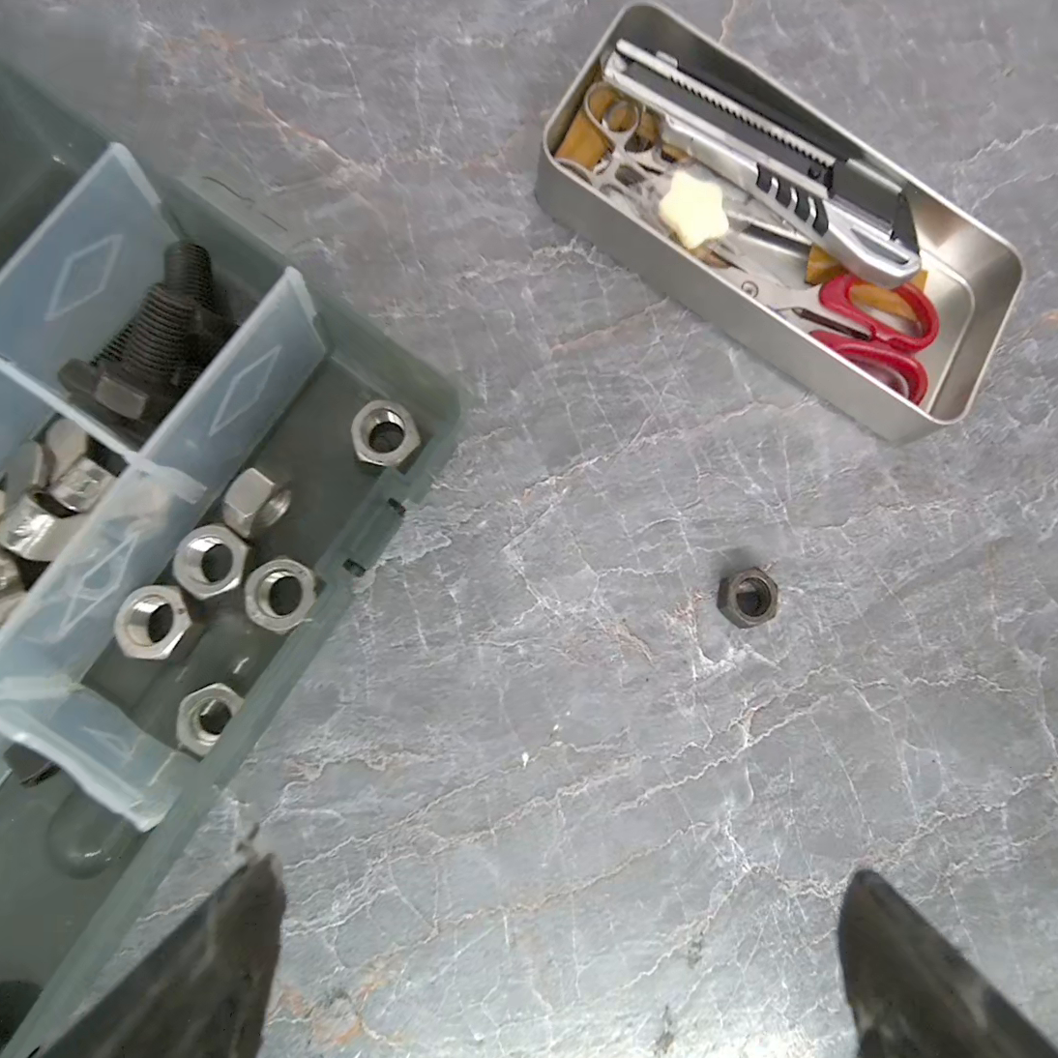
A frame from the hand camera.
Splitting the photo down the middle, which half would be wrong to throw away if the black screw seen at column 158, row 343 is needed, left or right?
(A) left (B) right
A
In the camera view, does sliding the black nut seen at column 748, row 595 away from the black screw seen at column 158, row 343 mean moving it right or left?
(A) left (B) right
B
